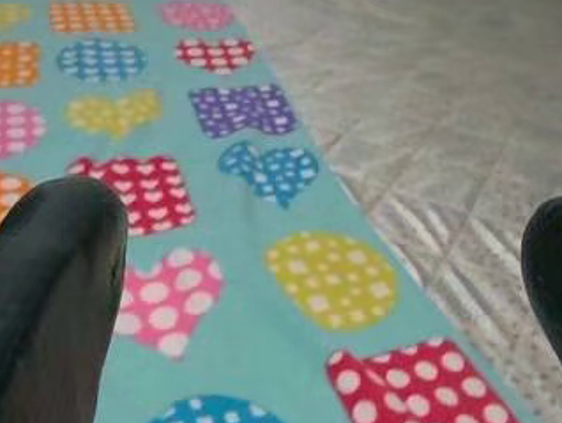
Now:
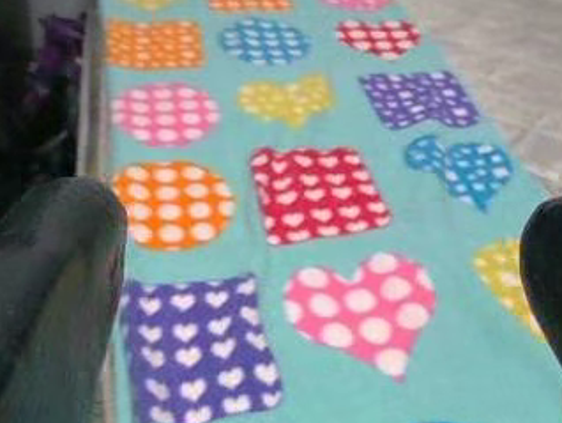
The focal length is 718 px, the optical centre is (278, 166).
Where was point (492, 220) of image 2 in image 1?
[291, 216]
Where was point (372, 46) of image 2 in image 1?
[207, 63]
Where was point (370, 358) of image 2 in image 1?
[153, 342]
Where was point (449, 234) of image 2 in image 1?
[248, 230]
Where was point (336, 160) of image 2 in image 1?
[153, 167]
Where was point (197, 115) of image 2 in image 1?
[23, 130]
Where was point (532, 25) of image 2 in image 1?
[364, 42]
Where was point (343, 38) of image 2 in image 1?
[181, 55]
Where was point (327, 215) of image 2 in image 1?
[136, 217]
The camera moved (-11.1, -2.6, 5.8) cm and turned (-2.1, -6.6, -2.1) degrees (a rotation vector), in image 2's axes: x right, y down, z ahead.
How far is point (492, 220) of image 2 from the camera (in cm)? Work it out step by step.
Same point in image 1: (291, 216)
Lens distortion: small
With the camera's turn undone = (291, 216) rotated by (2.1, 6.6, 2.1) degrees = (373, 192)
Parallax in x = 373 - 492 = -119 px
Pixels from centre = 373 - 278 = 95 px
Depth = (focal length · move right - pixels from centre · move ahead) / parallax = (718 · (-11.1) - 95 · 5.8) / (-119) = (-7969.8 - 551) / (-119) = -8520.8 / (-119) = 71.6 cm
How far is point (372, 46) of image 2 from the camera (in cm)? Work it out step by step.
Same point in image 1: (207, 63)
Lens distortion: small
With the camera's turn undone = (207, 63) rotated by (2.1, 6.6, 2.1) degrees = (294, 35)
Parallax in x = 294 - 372 = -78 px
Pixels from centre = 294 - 278 = 16 px
Depth = (focal length · move right - pixels from centre · move ahead) / parallax = (718 · (-11.1) - 16 · 5.8) / (-78) = (-7969.8 - 92.8) / (-78) = -8062.6 / (-78) = 103.4 cm
